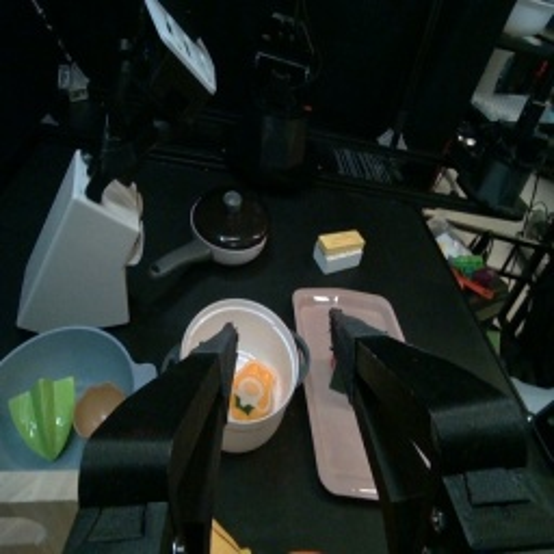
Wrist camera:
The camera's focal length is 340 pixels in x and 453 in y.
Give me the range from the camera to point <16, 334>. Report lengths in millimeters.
365 mm

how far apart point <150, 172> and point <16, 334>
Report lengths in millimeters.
310 mm

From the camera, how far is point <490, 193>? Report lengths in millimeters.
821 mm

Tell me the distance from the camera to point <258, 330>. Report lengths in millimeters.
376 mm

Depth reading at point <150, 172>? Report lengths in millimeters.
605 mm

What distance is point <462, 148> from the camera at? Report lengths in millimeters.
918 mm

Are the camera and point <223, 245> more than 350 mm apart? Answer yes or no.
yes

